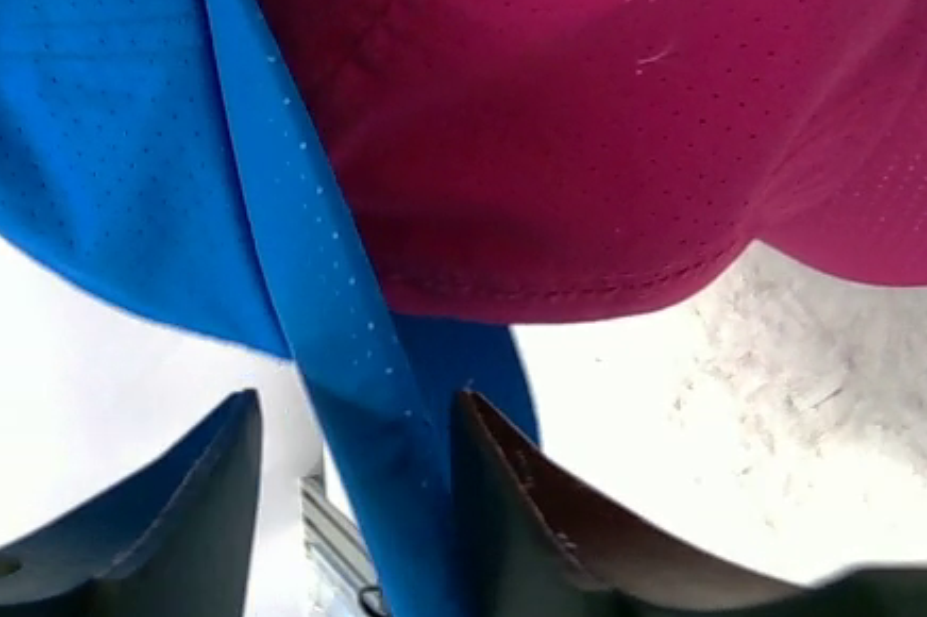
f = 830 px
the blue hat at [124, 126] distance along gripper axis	0.031 m
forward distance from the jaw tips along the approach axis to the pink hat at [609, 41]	0.031 m
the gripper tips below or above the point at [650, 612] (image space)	above
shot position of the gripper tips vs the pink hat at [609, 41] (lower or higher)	lower
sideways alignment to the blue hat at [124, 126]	0.038 m left
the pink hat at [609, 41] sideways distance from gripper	0.039 m right
